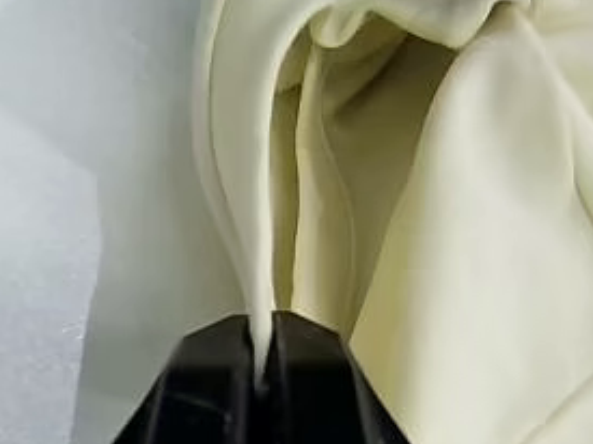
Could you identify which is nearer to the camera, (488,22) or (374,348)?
(374,348)

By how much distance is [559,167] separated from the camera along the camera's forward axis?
0.420 feet

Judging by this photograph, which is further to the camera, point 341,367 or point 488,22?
point 488,22

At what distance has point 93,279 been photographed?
0.12 metres

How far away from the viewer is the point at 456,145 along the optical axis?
0.12 meters

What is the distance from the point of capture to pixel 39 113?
0.420 ft

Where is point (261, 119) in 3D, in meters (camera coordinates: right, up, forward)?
(-0.006, 0.017, 0.113)

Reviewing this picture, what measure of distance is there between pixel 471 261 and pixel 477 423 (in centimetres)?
2.7

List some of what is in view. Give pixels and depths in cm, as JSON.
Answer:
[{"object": "T-shirt", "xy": [550, 164], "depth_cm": 12.8}]

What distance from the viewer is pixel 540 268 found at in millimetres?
121

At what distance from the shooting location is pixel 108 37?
14.8 cm

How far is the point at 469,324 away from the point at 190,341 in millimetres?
46

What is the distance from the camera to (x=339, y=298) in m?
0.12

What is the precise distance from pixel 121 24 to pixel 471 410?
0.11 meters

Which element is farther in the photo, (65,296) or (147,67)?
(147,67)

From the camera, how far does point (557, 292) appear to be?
0.12m

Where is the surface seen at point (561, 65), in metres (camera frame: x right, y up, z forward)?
(0.058, 0.034, 0.151)

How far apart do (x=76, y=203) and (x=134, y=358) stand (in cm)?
3.2
